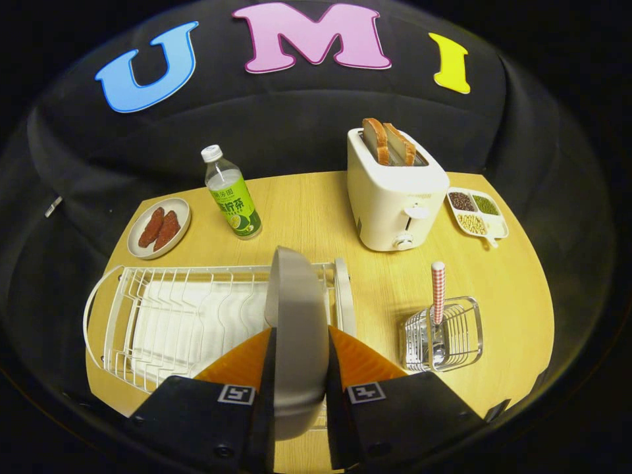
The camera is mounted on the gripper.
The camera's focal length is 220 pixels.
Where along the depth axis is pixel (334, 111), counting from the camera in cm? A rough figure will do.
about 44 cm
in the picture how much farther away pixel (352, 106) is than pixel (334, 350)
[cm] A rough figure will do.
about 33 cm
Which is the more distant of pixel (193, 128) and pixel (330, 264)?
pixel (193, 128)
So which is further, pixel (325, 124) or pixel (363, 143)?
pixel (325, 124)
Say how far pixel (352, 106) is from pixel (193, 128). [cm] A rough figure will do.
about 39 cm
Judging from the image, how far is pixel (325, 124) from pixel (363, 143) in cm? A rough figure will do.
about 22 cm
